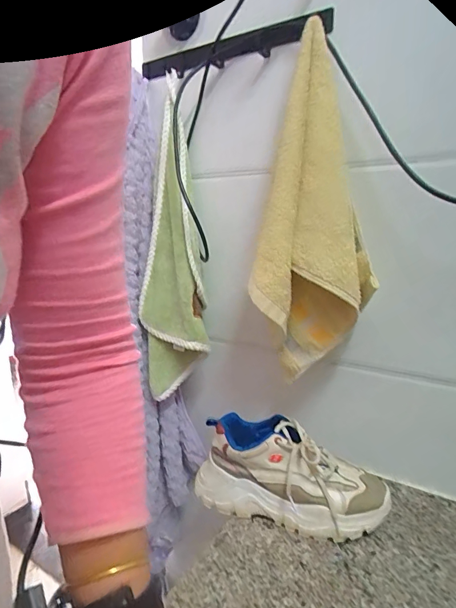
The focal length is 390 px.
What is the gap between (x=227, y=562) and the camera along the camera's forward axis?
0.459 metres

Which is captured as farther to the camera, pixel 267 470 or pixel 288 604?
pixel 267 470

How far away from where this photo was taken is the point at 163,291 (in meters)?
0.675

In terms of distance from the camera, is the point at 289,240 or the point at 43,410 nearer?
the point at 43,410

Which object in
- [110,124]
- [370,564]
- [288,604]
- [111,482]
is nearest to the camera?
[110,124]

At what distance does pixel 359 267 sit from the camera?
0.497 meters

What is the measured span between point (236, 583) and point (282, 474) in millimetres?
130

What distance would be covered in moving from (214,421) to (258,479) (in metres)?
0.101

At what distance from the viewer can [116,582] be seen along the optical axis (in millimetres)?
262

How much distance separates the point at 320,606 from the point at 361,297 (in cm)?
34.8

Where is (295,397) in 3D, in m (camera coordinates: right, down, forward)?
(0.122, 0.168, 0.695)

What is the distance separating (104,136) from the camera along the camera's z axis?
244mm

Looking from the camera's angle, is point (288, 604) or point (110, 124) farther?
point (288, 604)

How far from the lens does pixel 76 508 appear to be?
0.863ft

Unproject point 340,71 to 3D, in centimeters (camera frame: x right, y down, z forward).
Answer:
(15.1, -31.2, 51.7)

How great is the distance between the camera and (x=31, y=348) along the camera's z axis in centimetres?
29.1

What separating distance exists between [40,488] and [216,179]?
54.1 cm

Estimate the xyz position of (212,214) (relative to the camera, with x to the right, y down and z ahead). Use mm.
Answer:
(-28, -167, 716)

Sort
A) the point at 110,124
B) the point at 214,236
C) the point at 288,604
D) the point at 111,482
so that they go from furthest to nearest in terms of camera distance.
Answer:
the point at 214,236, the point at 288,604, the point at 111,482, the point at 110,124

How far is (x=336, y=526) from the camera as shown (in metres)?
0.481

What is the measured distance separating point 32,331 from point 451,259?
0.676 meters

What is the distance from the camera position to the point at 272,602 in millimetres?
410

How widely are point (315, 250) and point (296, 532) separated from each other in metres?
0.364
